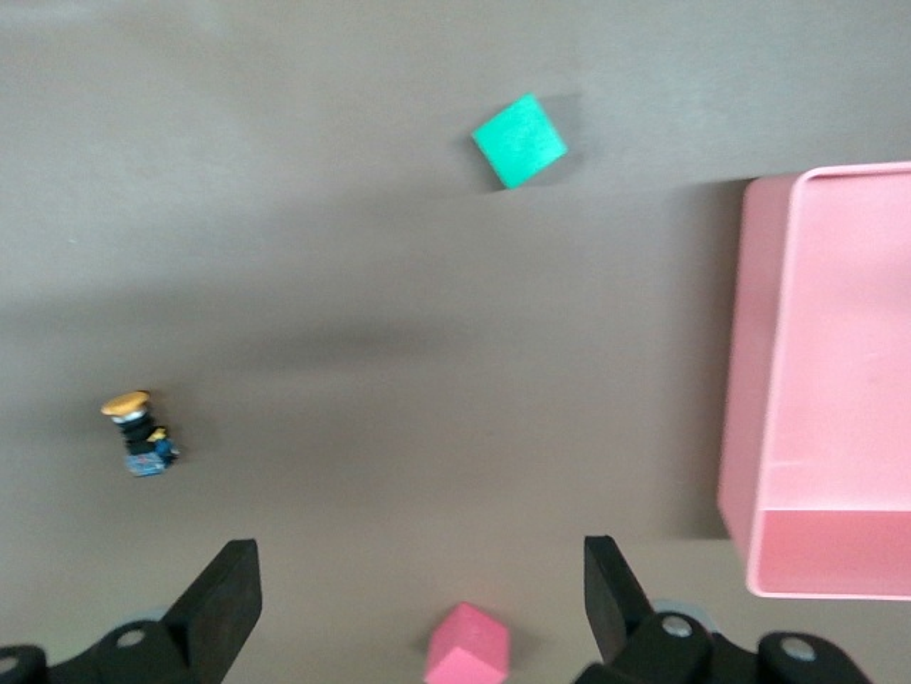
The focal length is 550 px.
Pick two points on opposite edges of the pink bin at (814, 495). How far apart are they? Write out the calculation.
Actual span ≈ 32.7 cm
Edge pixels: (814, 170), (814, 596)
Span in pixels = 596 - 170 = 426 px
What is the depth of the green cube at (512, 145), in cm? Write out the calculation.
Actual span ≈ 5.0 cm
Edge pixels: (488, 162), (550, 121)
Span in pixels = sqrt((550 - 488)^2 + (162 - 121)^2) = 74 px
Distance from the camera = focal length * actual span / span in pixels = 550 * 5.0 / 74 = 37.2 cm
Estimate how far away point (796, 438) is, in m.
0.486
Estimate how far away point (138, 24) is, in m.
0.437
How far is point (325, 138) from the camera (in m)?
0.449
